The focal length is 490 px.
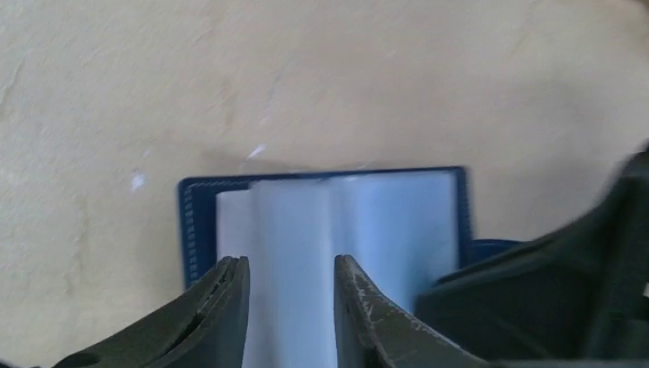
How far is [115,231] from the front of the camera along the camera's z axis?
0.671 ft

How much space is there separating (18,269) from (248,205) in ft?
0.31

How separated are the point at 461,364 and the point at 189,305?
0.06 metres

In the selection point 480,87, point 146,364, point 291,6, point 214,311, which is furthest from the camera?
point 480,87

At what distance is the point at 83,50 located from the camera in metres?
0.20

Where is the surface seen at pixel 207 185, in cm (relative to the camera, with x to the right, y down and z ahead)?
(-5.2, 0.1, 21.6)

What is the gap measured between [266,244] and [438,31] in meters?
0.15

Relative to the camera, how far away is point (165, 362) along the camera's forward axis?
68mm

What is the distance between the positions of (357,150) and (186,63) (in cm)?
9.0

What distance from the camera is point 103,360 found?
0.07 m

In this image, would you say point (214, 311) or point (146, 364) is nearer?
point (146, 364)

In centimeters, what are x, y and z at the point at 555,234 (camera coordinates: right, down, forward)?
(8.7, 1.9, 18.6)

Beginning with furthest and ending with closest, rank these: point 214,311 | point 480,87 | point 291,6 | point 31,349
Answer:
point 480,87, point 291,6, point 31,349, point 214,311

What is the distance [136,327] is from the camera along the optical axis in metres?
0.09

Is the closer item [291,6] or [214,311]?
[214,311]

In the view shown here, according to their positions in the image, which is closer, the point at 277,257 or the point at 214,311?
the point at 214,311

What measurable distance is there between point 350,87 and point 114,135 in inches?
4.41

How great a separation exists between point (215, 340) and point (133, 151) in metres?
0.14

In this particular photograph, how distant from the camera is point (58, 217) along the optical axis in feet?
0.65

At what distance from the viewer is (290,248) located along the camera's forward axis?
218mm

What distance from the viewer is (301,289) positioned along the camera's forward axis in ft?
0.73

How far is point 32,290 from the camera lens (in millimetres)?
193

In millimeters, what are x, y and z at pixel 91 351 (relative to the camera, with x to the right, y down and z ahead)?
(-37, 27, 77)
